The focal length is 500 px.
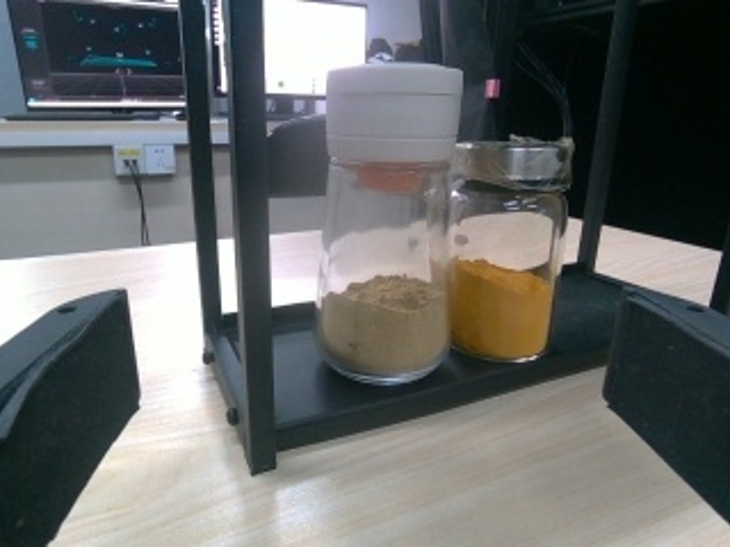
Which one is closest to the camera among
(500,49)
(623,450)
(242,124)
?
(242,124)

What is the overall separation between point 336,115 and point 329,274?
7.5 centimetres

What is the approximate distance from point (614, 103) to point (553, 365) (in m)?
0.19

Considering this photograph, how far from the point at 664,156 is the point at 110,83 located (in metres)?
1.76

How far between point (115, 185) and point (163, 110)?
1.578 ft

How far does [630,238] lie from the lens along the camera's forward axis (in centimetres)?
65.4

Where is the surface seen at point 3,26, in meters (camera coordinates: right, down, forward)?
(-1.828, -1.254, 2.340)

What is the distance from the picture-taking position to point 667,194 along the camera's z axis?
1.41m

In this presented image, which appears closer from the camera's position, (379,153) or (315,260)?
(379,153)

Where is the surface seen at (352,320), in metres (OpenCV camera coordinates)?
(-0.006, 0.022, 0.231)

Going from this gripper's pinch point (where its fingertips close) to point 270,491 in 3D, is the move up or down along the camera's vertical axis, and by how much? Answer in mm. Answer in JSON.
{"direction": "down", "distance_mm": 75}

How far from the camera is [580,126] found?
5.368 feet

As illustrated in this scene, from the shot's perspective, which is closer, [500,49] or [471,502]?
[471,502]

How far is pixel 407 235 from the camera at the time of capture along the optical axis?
225 mm

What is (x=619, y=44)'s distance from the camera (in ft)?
1.13

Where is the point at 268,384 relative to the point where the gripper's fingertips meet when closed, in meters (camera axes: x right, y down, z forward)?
(-0.036, 0.034, 0.070)

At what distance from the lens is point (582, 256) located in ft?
1.43

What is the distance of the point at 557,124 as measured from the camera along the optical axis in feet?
5.57

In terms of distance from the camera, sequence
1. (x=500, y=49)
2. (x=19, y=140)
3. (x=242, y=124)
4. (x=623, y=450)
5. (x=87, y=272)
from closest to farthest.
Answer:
(x=242, y=124) < (x=623, y=450) < (x=87, y=272) < (x=19, y=140) < (x=500, y=49)

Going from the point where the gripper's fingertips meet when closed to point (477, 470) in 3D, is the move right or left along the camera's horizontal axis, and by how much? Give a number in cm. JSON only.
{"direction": "right", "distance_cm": 4.6}

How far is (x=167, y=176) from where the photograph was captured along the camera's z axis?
153.0 centimetres

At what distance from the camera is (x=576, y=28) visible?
1.54m

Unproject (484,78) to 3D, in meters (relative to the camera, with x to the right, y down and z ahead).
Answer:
(0.378, -0.624, 1.624)

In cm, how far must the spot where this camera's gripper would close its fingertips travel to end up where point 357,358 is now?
12.4

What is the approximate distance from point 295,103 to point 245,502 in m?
2.00

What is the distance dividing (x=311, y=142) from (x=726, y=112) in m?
1.01

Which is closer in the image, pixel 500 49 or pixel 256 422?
pixel 256 422
